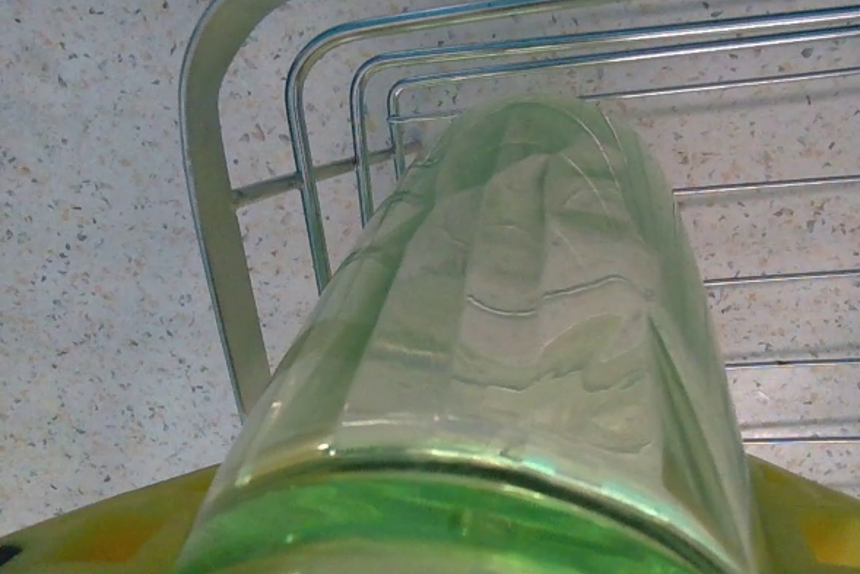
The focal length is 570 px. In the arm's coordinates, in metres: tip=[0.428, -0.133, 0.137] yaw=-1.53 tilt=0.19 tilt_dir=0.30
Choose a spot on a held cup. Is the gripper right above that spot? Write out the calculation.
Held cup: pixel (497, 355)
Going straight down, the gripper lands at: (493, 277)
Offset right in the image ≈ 0.003 m
Offset up in the image ≈ 0.032 m (as if seen from straight overhead; perspective puts the point's pixel below the landing spot)
Image right, in the arm's axes = (cos(yaw), sin(yaw)) = (cos(-1.53), sin(-1.53)) = (0.041, -0.999)
Image up, in the arm's axes = (-sin(yaw), cos(yaw)) = (0.999, 0.041)
Move = offset right * image right + offset up * image up = 0.003 * (0.041, -0.999) + 0.032 * (0.999, 0.041) = (0.032, -0.002) m
Target = tip + move = (0.428, -0.133) + (0.032, -0.002) = (0.460, -0.135) m
Distance to move = sqrt(0.032^2 + (-0.002)^2) = 0.032 m
Lined up (within 0.02 m)? 0.032 >= 0.02, so no
